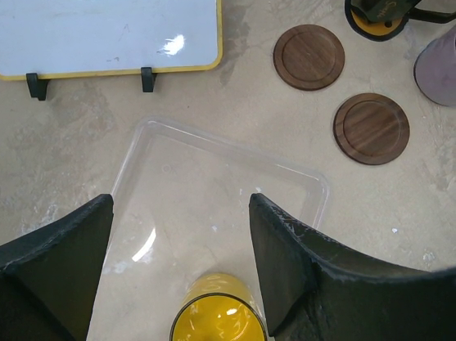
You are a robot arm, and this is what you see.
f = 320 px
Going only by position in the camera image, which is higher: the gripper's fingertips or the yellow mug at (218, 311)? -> the gripper's fingertips
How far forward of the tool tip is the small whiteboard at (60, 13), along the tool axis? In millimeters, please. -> roughly 291 millimeters
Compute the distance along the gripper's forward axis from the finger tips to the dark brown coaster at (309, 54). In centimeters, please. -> roughly 28.1 centimeters
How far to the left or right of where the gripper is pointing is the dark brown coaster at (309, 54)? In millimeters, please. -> right 154 millimeters
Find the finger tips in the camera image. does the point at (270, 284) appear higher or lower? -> lower
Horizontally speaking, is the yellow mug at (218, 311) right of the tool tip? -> yep
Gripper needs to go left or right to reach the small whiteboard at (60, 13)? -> left
